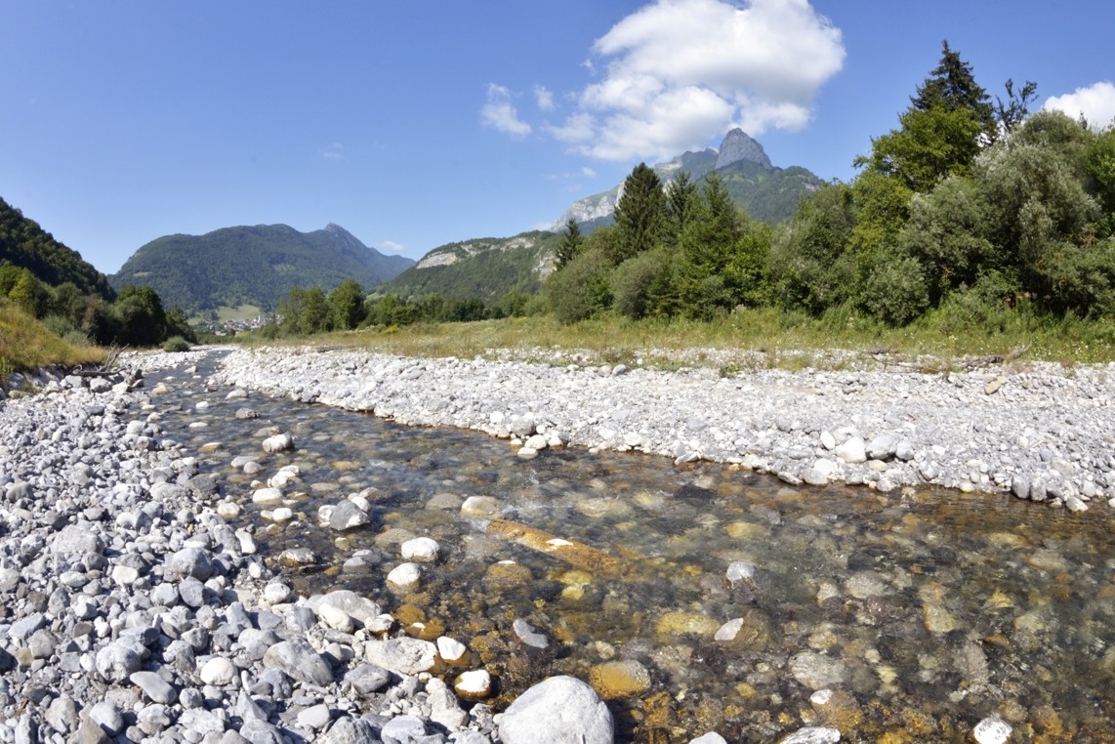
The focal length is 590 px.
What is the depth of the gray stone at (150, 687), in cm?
321.7
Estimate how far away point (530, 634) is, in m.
4.65
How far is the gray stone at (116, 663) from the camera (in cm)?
333.4
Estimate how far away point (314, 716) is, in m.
3.31
